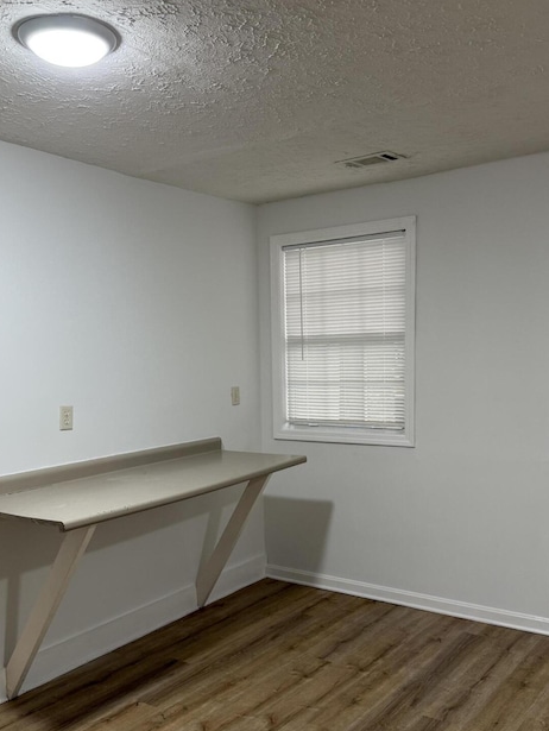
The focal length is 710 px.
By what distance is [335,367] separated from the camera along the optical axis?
4029 millimetres

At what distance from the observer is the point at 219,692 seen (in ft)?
9.19

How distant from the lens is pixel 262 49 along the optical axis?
2.08m

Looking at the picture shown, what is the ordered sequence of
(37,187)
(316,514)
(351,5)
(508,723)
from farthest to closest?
(316,514) → (37,187) → (508,723) → (351,5)

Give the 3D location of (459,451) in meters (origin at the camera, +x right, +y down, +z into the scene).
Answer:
(0.93, 0.43, 3.53)

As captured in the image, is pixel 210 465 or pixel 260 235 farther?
pixel 260 235

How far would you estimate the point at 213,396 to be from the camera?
393 cm

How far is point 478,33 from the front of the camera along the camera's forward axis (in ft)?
6.58

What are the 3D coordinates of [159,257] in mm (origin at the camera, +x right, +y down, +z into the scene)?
(-572, -537, 3596)

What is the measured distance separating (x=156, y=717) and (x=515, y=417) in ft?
6.78

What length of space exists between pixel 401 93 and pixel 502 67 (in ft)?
1.16

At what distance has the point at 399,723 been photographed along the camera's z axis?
2.52 m

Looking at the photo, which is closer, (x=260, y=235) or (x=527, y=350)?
(x=527, y=350)

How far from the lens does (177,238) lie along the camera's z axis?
146 inches

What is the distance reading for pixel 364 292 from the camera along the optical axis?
154 inches

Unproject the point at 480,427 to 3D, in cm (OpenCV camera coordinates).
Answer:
(102, 31, 347)

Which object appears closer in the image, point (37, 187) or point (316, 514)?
point (37, 187)

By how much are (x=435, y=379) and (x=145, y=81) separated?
205cm

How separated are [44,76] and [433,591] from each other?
2924mm

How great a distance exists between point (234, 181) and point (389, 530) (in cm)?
200

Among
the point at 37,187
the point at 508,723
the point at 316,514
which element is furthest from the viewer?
the point at 316,514

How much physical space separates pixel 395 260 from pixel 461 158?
0.64 meters

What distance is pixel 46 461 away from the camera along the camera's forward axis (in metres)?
3.00
